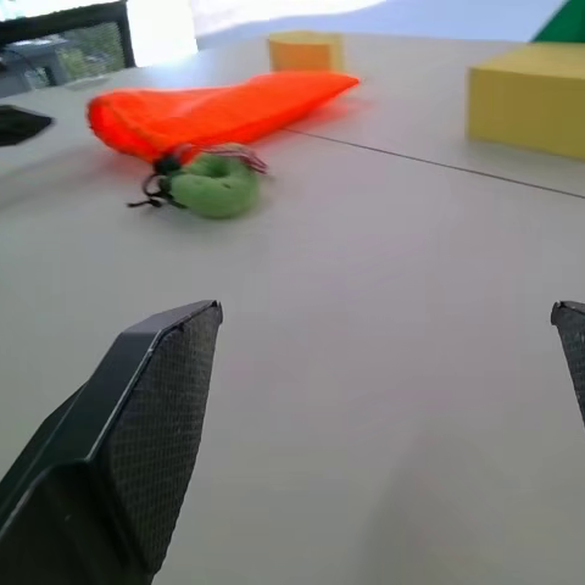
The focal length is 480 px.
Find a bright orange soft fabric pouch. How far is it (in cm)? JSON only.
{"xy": [143, 122], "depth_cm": 34.2}
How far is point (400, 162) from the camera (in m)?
0.326
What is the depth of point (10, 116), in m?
0.339
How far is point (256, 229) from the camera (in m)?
0.268
